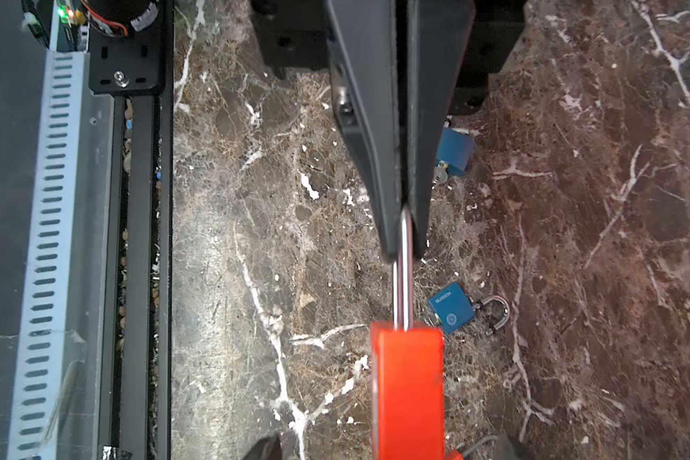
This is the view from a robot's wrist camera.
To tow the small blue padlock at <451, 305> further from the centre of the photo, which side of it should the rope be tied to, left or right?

right

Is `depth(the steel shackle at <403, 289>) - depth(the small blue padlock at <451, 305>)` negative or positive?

negative

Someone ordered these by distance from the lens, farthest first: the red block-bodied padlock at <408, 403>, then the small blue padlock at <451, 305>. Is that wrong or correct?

wrong

